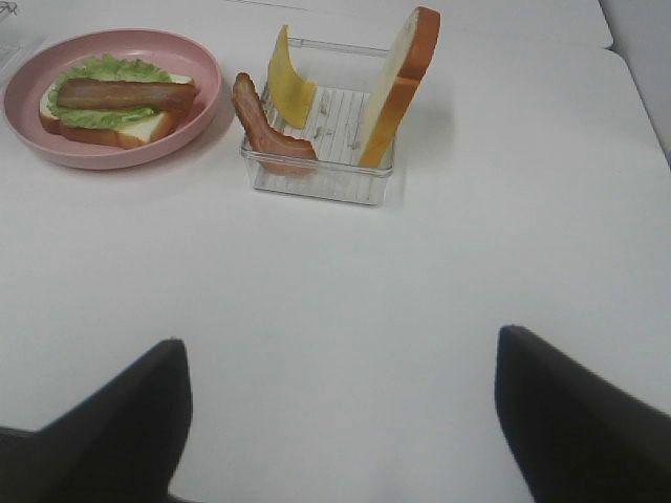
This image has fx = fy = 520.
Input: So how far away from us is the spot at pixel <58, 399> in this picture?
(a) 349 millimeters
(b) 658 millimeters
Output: a
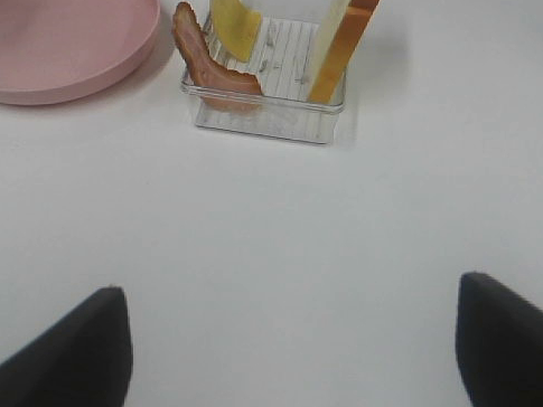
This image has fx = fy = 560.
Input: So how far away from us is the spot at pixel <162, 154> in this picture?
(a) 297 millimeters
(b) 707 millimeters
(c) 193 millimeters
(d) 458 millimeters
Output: d
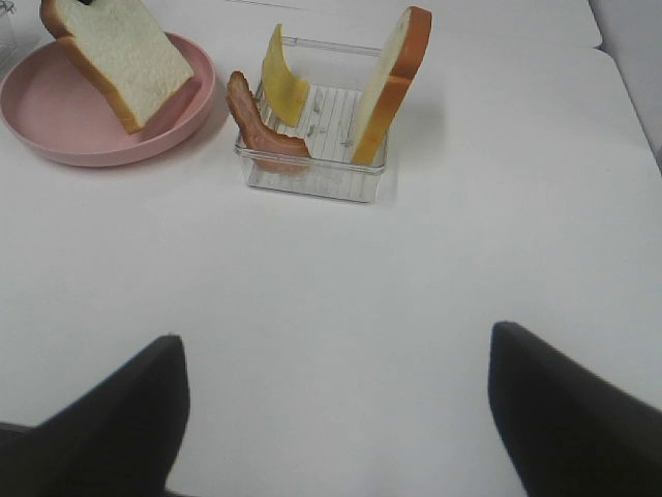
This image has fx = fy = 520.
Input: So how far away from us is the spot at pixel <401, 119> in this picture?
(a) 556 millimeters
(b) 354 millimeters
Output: a
